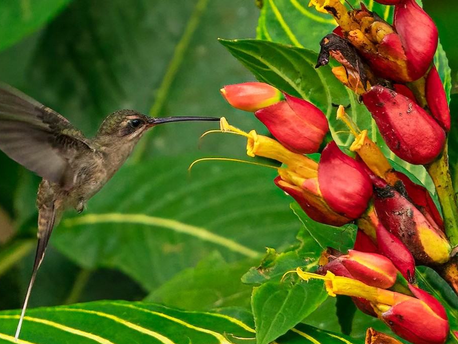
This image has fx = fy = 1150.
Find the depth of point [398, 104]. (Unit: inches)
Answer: Approximately 19.4 inches.
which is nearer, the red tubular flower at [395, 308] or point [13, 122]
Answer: The red tubular flower at [395, 308] is closer to the camera.
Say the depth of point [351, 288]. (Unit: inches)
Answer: 19.4 inches from the camera.
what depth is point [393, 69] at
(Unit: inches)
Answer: 19.4 inches, roughly.
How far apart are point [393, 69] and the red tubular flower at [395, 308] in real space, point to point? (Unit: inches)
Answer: approx 4.0 inches
